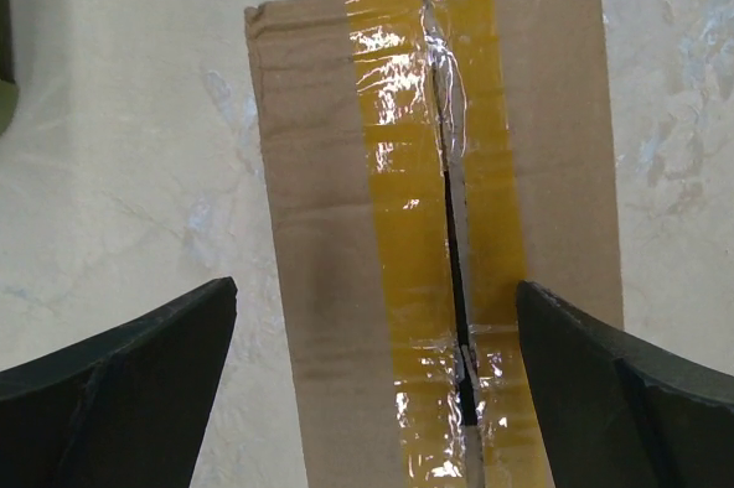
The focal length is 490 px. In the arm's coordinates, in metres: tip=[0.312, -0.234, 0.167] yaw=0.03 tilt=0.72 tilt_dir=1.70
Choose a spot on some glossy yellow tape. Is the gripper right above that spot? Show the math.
Glossy yellow tape: at (515, 468)
Where the gripper would land: (377, 285)
Gap right in the picture ≈ 0.046 m
Gap up in the picture ≈ -0.061 m
Picture right, in the arm's axes = (cos(yaw), sin(yaw)) = (cos(0.03), sin(0.03)) = (1.000, 0.030)
Picture up, in the arm's axes = (-sin(yaw), cos(yaw)) = (-0.030, 1.000)
Move = gap right × picture right + gap up × picture up = 0.046 × (1.000, 0.030) + (-0.061) × (-0.030, 1.000) = (0.048, -0.060) m
New position = tip + move = (0.312, -0.234) + (0.048, -0.060) = (0.360, -0.294) m
Length of the move = √(0.048² + (-0.060)²) = 0.077 m
Lined up (within 0.02 m)? 0.077 ≥ 0.02, so no
